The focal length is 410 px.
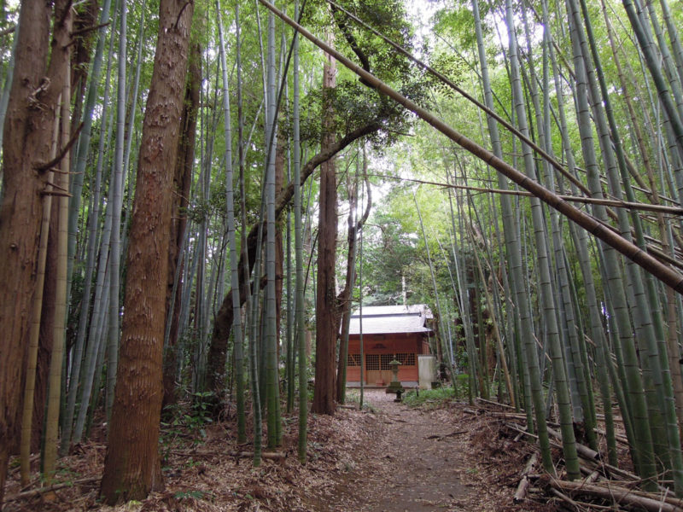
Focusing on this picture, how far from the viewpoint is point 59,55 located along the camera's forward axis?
1793 millimetres

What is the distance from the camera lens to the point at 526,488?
244 centimetres

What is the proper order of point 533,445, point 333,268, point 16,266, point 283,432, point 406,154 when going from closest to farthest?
1. point 16,266
2. point 533,445
3. point 283,432
4. point 333,268
5. point 406,154

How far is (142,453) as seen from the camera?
2.07 metres

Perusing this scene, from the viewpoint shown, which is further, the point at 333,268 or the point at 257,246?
the point at 333,268

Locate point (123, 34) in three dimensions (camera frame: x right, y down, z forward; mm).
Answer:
(-1350, -1372, 2568)

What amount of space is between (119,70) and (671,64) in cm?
303

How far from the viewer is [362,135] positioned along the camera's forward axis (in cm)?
414

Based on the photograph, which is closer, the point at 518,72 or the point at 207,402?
the point at 518,72

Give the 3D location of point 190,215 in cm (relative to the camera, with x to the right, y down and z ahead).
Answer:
(-151, -41, 416)

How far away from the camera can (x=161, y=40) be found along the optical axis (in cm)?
239

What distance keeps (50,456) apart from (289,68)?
4.77 m

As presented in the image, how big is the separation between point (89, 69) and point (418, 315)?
11.6 metres

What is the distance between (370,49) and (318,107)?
1.12m

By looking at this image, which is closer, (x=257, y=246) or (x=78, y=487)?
(x=78, y=487)

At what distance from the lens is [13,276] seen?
143 centimetres

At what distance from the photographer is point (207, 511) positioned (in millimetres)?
2150

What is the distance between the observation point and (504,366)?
5453 mm

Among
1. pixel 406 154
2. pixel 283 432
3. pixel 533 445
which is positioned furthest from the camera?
pixel 406 154

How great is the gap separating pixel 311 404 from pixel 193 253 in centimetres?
298

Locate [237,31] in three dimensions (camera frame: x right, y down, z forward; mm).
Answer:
(-907, -1967, 3627)

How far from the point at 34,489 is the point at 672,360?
3.30 meters

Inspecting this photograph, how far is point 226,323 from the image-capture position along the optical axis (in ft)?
14.0
